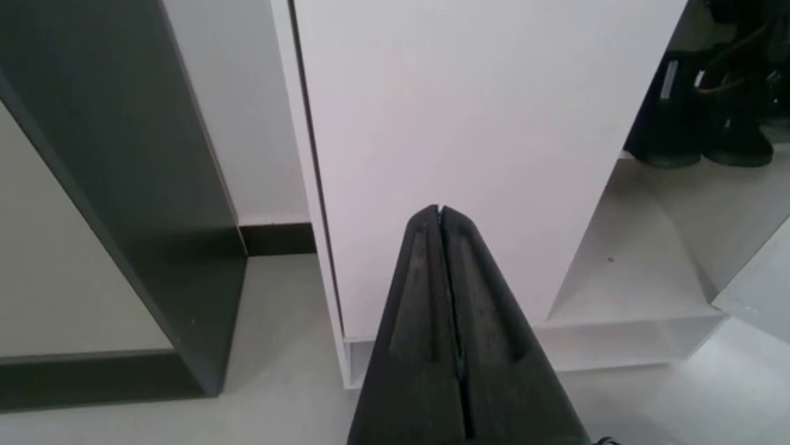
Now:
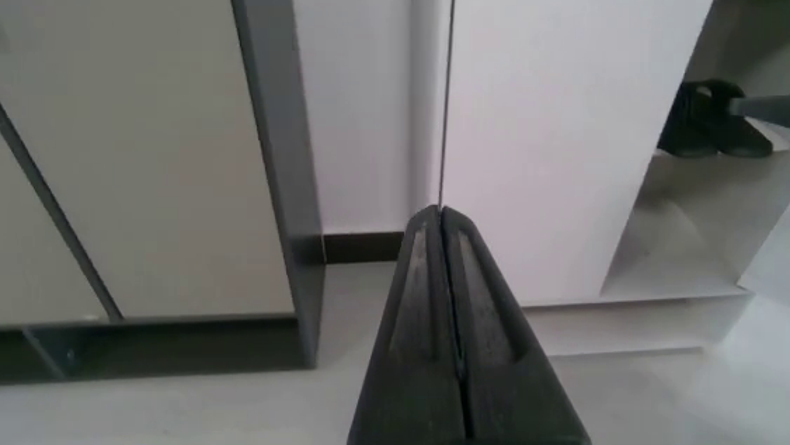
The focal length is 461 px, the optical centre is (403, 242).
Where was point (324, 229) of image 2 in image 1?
[240, 220]
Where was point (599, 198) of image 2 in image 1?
[540, 221]
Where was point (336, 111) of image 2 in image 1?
[228, 84]
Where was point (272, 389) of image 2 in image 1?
[168, 419]
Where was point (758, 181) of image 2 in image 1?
[751, 185]
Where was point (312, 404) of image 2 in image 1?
[212, 439]
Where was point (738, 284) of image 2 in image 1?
[713, 304]
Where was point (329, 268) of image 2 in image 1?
[251, 261]
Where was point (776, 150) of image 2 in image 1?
[777, 152]
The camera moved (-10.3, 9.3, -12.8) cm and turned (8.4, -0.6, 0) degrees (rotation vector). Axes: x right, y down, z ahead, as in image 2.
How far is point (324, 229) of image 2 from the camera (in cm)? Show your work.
Match in image 1: (240, 220)
Lens distortion: small
With the camera's turn undone = (240, 220) rotated by (-8.4, 0.6, 0) degrees = (245, 288)
Shift in x = 245 − 324 = -79 px
Pixels from centre = 245 − 403 = -158 px
Depth = (focal length × move right − pixels from centre × move ahead) / shift = (461 × (-10.3) − (-158) × (-12.8)) / (-79) = (-4748.3 − 2022.4) / (-79) = -6770.7 / (-79) = 85.7 cm
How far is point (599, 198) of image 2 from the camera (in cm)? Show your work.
Match in image 1: (540, 221)
Lens distortion: small
With the camera's turn undone = (540, 221) rotated by (-8.4, 0.6, 0) degrees = (546, 289)
Shift in y = 289 − 198 = 91 px
Pixels from centre = 289 − 242 = 47 px
Depth = (focal length × move down − pixels from centre × move ahead) / shift = (461 × 9.3 − 47 × (-12.8)) / 91 = (4287.3 − (-601.6)) / 91 = 4888.9 / 91 = 53.7 cm
